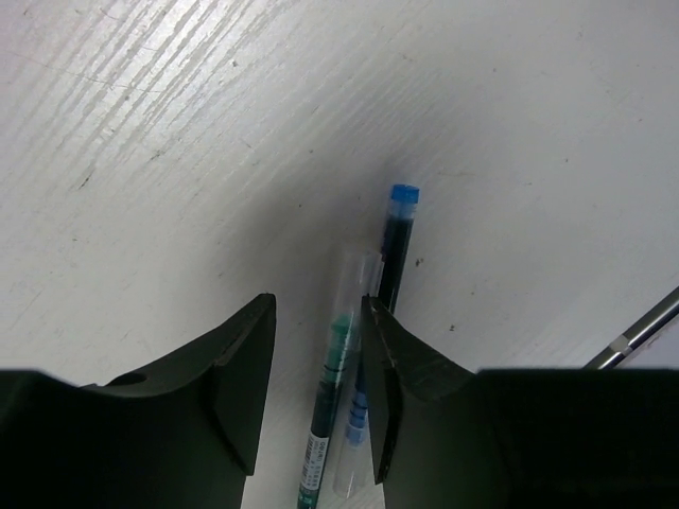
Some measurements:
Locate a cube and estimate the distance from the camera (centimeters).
I can't tell, because I don't see any cube.
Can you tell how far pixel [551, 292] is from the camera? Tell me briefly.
That's 17.7 centimeters.
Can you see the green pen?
Yes
